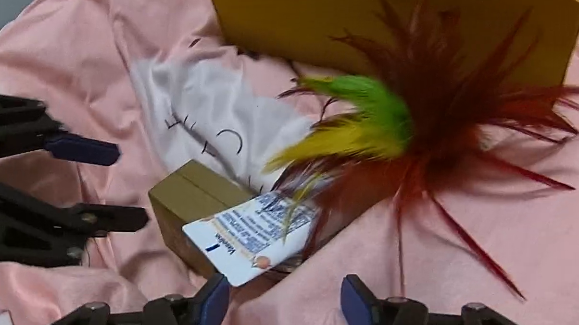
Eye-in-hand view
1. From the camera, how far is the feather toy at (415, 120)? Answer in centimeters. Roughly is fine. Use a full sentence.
The feather toy at (415, 120) lies at roughly 16 cm from the camera.
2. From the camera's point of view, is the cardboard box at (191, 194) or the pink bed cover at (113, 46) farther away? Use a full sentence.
Of the pink bed cover at (113, 46) and the cardboard box at (191, 194), the one sitting further away is the pink bed cover.
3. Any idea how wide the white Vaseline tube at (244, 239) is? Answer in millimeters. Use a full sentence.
The physical width of the white Vaseline tube at (244, 239) comes out to 58 mm.
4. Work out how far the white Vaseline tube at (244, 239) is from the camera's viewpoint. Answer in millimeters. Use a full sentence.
In this image, the depth of the white Vaseline tube at (244, 239) is roughly 180 mm.
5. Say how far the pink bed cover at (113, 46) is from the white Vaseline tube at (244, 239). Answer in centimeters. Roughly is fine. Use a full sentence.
The direct distance between the pink bed cover at (113, 46) and the white Vaseline tube at (244, 239) works out to 23 cm.
